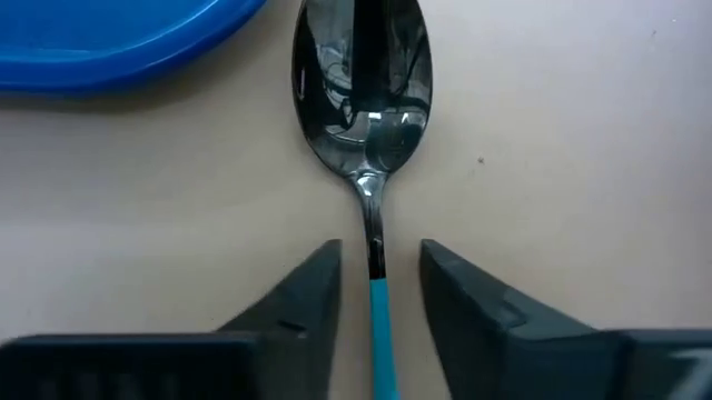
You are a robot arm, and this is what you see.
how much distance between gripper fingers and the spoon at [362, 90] 5.1 centimetres.
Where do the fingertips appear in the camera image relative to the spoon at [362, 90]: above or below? Below.
